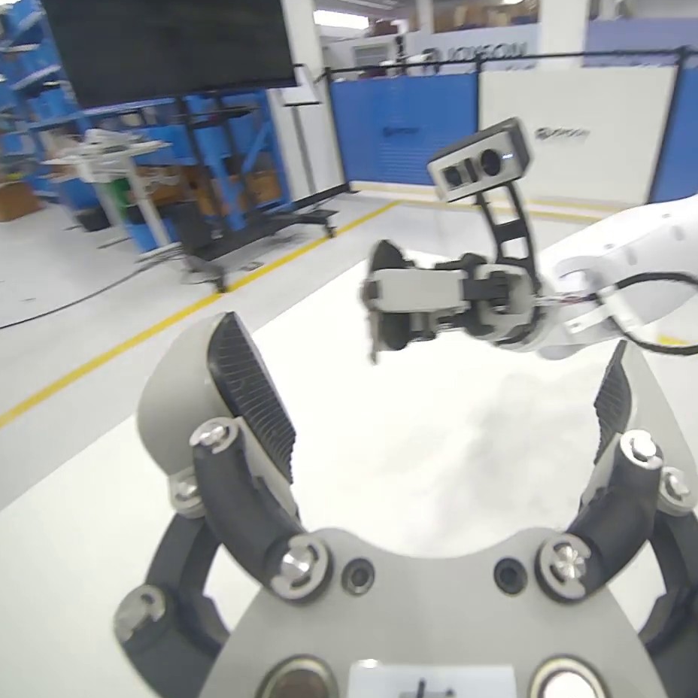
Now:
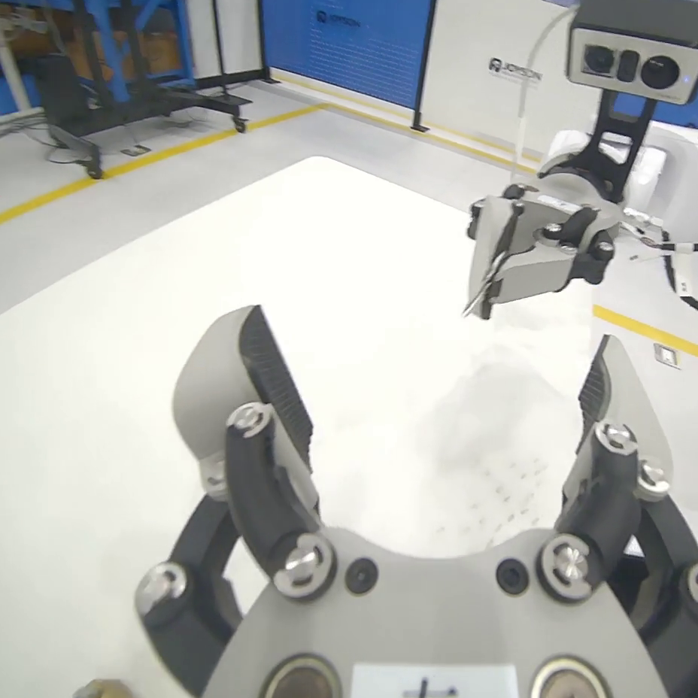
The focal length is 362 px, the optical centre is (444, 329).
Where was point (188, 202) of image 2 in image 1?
[292, 301]
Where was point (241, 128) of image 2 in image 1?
[331, 234]
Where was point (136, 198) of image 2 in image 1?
[253, 304]
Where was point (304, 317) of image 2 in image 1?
[375, 380]
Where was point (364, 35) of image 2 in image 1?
[423, 138]
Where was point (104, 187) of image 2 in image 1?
[229, 298]
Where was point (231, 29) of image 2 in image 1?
[317, 157]
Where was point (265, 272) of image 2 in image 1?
[343, 348]
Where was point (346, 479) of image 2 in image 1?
[410, 518]
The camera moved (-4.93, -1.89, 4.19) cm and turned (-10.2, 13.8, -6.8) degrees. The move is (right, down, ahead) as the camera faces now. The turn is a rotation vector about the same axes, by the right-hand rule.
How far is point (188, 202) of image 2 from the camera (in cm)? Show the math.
In image 1: (292, 301)
Lens distortion: too large to triangulate
Depth ≈ 175.9 cm
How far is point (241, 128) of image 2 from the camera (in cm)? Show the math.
In image 1: (331, 234)
Lens distortion: too large to triangulate
Depth ≈ 245.5 cm
